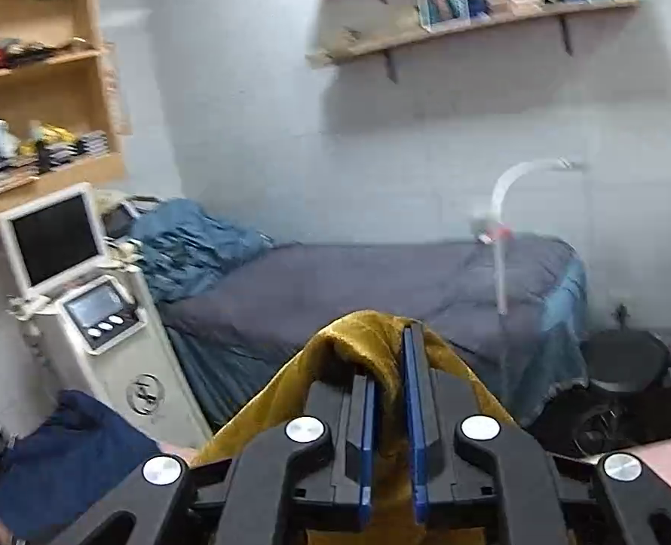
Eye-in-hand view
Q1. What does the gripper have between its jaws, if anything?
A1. It appears to be gripping a mustard-yellow cloth.

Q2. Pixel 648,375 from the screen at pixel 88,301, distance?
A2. ~166.5 cm

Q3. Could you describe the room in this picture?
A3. It looks like a treatment room with a bed against a pale wall, covered in a dark greyish-purple sheet with bunched blue fabric at one end. A white machine with displays stands on the left near wooden shelves, and a round black stool sits on the right. In the foreground, a black two-jawed gripper is in front of a yellow cloth.

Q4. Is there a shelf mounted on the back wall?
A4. Yes, there is.

